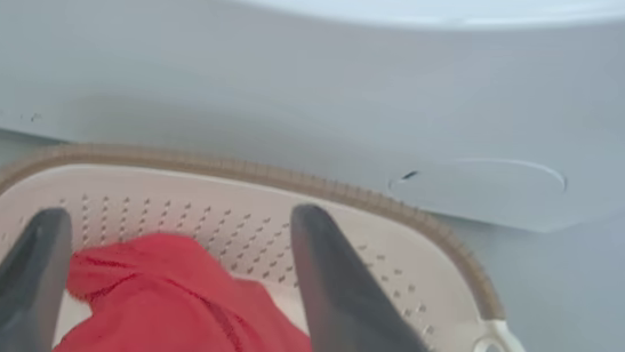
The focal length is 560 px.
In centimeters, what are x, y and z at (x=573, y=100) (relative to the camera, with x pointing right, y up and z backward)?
(13.0, 3.9, -31.9)

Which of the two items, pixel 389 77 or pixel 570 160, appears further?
pixel 570 160

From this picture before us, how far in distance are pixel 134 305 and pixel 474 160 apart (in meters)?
0.236

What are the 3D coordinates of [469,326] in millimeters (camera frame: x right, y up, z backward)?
(87, -86, -342)

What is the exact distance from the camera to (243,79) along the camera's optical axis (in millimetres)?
312

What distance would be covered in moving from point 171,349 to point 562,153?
0.262 metres

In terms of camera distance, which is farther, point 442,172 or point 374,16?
point 442,172

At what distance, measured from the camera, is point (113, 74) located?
12.41 inches

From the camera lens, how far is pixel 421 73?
0.303 meters

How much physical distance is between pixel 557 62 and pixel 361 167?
15.0cm

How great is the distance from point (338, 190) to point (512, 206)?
0.613ft

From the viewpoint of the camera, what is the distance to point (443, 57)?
289 mm

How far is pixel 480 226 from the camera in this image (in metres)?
0.538

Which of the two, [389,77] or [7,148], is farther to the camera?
[7,148]

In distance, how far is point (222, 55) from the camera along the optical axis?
0.292 meters

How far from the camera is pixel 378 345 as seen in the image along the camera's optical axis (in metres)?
0.077

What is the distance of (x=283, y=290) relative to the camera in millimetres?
427

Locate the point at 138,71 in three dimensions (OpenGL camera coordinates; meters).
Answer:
(-0.098, 0.060, -0.310)

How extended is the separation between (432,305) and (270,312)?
113mm

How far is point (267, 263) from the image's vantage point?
40.0 cm

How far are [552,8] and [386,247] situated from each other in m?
0.157
